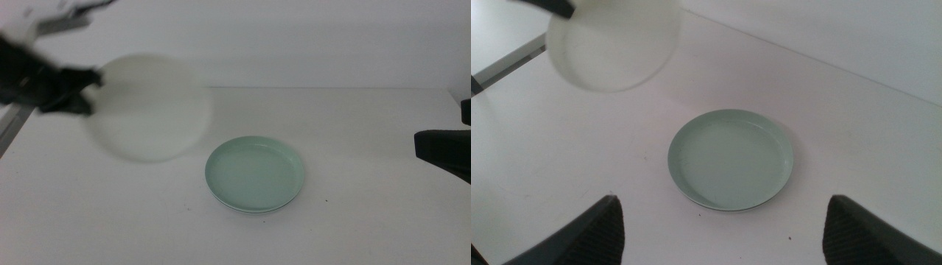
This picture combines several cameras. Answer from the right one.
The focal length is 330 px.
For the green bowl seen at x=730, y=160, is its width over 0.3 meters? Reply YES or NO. NO
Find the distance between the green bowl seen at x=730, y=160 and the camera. 0.515 meters
